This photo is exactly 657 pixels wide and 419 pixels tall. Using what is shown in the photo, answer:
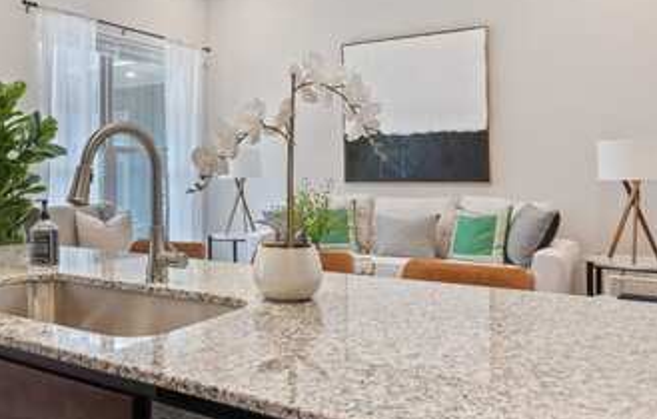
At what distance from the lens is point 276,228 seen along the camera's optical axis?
1492 millimetres

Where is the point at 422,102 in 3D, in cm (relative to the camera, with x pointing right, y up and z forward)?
(72, 86, 527)

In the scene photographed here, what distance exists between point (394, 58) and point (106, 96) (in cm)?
238

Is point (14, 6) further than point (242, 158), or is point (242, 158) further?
point (242, 158)

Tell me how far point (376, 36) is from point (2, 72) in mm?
3000

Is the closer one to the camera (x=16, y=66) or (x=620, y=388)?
(x=620, y=388)

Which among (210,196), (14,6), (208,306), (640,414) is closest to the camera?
(640,414)

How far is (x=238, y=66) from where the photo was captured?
603 centimetres

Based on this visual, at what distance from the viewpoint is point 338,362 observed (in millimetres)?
979

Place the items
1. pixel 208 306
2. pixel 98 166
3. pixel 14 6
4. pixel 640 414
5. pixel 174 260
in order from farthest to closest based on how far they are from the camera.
pixel 98 166
pixel 14 6
pixel 174 260
pixel 208 306
pixel 640 414

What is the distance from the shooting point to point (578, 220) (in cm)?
481

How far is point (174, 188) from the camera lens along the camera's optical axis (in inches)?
224

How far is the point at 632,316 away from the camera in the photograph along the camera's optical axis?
1348 millimetres

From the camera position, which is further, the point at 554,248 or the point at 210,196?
the point at 210,196

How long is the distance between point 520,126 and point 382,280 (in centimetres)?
362

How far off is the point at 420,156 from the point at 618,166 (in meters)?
1.55

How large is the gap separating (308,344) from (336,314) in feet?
0.79

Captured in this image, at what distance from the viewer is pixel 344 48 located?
18.3 feet

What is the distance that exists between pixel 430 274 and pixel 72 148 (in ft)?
10.9

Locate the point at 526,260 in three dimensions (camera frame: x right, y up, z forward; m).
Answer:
(1.26, -0.32, 4.48)

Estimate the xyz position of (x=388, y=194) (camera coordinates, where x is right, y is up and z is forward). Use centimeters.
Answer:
(46, 13, 544)

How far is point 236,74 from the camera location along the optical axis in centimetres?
605

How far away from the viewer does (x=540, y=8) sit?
4900 millimetres
